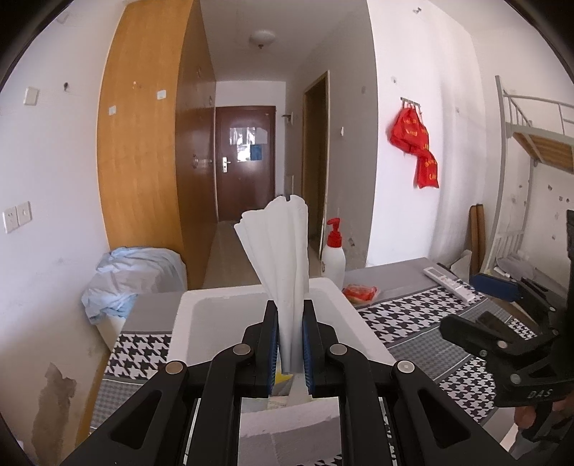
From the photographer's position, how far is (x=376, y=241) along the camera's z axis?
150.3 cm

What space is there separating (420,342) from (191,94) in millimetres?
1954

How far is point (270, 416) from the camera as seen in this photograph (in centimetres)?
10.6

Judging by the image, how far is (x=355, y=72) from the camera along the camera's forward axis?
4.086ft

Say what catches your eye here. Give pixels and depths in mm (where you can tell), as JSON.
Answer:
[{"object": "white folded tissue", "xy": [283, 251]}, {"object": "foam box", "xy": [352, 315], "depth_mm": 201}]

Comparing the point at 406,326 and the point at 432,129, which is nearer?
the point at 406,326

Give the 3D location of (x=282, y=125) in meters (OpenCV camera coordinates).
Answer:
(-0.097, -2.127, 3.365)

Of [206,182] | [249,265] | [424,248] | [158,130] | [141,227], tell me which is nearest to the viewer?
[158,130]

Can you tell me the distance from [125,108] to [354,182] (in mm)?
1710

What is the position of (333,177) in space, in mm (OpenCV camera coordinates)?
(417, -657, 1934)

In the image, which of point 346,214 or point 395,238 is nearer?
point 395,238

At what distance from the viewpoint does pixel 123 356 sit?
0.937 feet

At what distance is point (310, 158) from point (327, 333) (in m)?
2.777

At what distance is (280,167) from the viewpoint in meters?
3.652

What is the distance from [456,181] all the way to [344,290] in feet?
6.044

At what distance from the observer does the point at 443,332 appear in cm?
11.1

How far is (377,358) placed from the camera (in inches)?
5.85

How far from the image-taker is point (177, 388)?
55 mm
